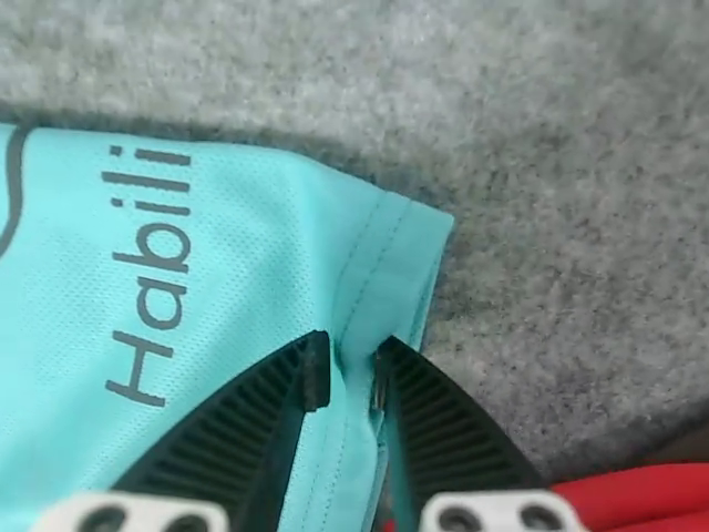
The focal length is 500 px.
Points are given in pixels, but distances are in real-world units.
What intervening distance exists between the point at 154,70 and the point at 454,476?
0.105 metres

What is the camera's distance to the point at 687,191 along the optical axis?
124 mm

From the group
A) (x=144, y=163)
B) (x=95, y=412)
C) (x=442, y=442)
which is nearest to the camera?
(x=442, y=442)

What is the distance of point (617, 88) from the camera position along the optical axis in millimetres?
115

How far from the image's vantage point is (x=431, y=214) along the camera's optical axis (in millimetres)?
122

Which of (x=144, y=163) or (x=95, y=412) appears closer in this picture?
(x=144, y=163)

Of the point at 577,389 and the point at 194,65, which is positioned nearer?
the point at 194,65

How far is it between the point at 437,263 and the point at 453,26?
2.12 inches

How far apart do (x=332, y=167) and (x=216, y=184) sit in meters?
0.027

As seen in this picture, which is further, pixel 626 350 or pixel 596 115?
pixel 626 350

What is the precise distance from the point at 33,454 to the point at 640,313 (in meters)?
0.170

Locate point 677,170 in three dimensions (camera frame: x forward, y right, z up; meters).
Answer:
(0.122, 0.076, 0.024)

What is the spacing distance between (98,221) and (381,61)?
0.246 ft

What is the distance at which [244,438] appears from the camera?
0.091 m

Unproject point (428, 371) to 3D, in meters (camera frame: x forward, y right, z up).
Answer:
(0.111, 0.014, -0.023)

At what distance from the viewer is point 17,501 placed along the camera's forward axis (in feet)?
0.458

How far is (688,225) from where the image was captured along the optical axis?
127 millimetres

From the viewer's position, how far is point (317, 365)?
11.5 centimetres

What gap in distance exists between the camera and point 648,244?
0.129m

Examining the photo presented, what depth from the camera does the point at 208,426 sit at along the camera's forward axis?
9.2 cm

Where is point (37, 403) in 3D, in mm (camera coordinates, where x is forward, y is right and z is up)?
(133, -88, -37)

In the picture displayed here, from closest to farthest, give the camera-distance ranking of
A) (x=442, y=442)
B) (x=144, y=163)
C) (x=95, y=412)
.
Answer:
(x=442, y=442)
(x=144, y=163)
(x=95, y=412)

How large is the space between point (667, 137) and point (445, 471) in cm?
9.4
